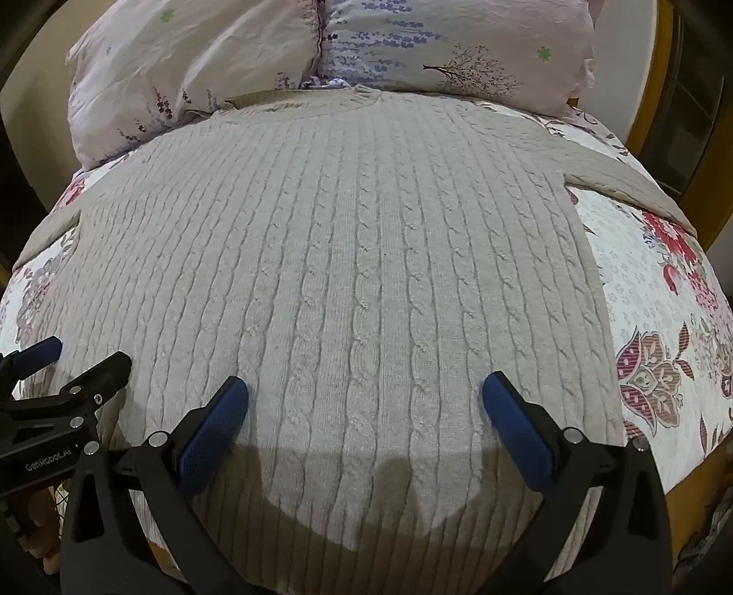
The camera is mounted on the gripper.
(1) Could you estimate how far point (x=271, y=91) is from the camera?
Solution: 29.7 cm or so.
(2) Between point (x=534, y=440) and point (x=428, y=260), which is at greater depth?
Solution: The farther one is point (x=428, y=260).
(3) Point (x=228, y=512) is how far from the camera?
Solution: About 8.1 cm from the camera.
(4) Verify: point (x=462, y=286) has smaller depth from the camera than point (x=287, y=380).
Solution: no
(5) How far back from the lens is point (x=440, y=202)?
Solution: About 17.0 cm.
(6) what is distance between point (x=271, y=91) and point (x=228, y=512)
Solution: Roughly 44.3 cm in a straight line.
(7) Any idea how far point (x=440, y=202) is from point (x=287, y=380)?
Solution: About 13.9 cm apart.
